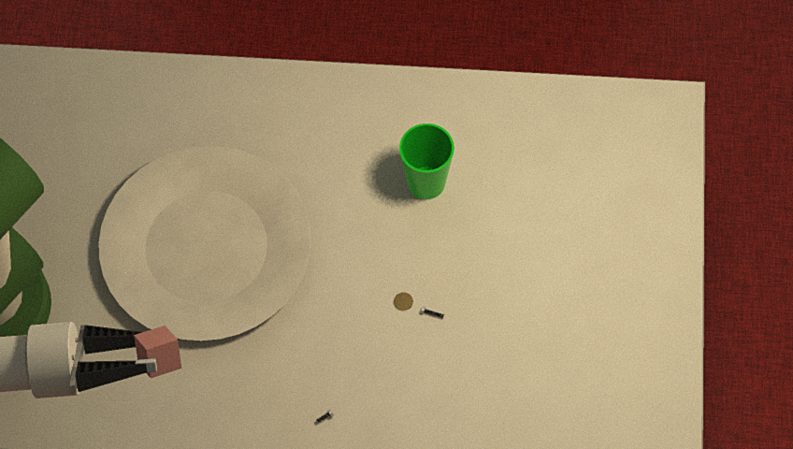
The front-to-back separation from the cube at x=159, y=350 back to the spot at pixel x=418, y=18 is 1.49m.
The plate at x=205, y=242 is at a depth of 2.41m.
The coin at x=403, y=301 lies at roughly 2.37m from the camera.
